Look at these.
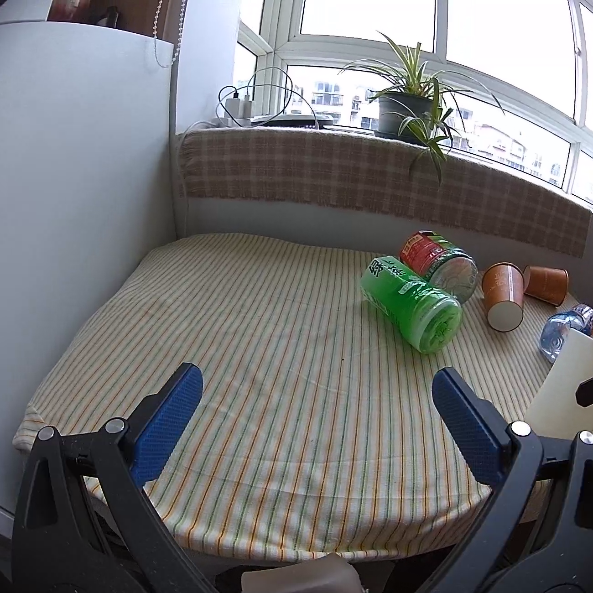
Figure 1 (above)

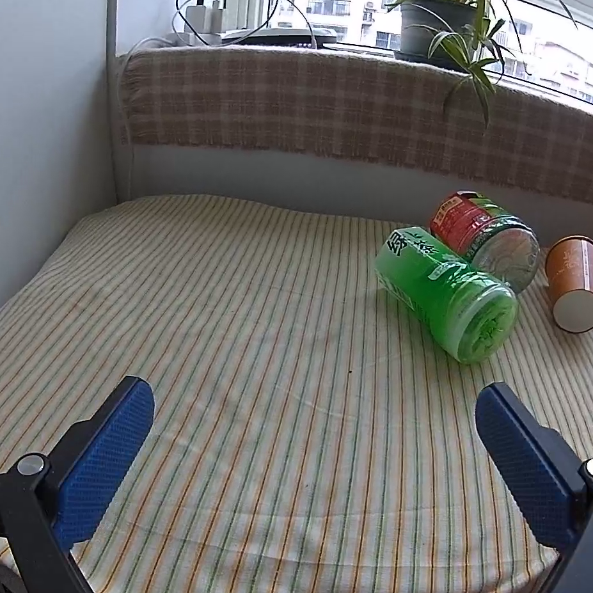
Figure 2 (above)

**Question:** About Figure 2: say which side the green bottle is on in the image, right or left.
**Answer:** Right.

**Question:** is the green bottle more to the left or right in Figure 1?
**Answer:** Right.

